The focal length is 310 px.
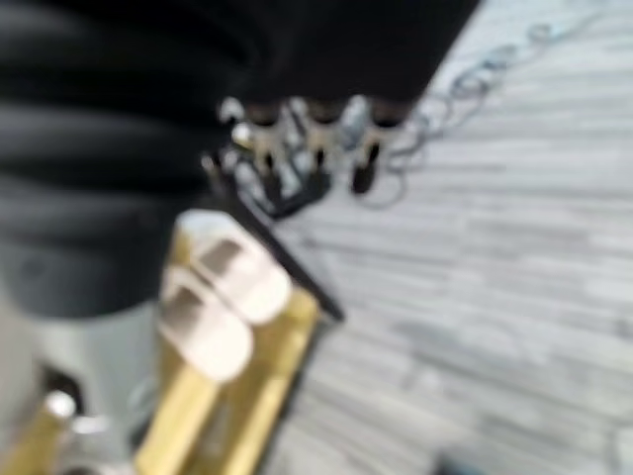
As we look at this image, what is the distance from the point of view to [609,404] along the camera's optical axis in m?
0.46

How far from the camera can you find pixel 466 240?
700mm

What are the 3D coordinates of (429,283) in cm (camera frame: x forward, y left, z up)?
(69.0, -28.3, -6.8)

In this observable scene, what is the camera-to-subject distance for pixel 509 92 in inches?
33.86

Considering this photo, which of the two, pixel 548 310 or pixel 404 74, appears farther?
pixel 548 310

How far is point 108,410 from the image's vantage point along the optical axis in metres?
0.14

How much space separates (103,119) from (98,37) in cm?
2.4

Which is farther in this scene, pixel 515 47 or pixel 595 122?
pixel 515 47

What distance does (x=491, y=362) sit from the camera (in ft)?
1.84

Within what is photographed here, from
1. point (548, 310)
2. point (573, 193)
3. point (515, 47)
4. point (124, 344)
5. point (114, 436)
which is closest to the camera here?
point (124, 344)

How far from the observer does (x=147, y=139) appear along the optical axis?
0.09 m

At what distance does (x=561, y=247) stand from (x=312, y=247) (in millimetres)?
559

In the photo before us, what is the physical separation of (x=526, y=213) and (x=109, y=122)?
80.2cm

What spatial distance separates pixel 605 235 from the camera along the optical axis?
0.58 meters

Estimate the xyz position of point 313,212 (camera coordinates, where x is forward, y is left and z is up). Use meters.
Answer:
(0.980, -0.036, 0.127)

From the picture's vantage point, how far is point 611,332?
19.82 inches

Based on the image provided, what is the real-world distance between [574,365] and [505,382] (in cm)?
10.5

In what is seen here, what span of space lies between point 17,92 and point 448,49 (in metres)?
0.14

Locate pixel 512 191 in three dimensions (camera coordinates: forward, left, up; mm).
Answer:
(709, -478, 138)

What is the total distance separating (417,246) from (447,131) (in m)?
0.39

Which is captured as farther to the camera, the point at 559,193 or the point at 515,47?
the point at 515,47

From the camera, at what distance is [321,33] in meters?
0.10

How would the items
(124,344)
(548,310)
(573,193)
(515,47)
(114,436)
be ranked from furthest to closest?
1. (515,47)
2. (573,193)
3. (548,310)
4. (114,436)
5. (124,344)
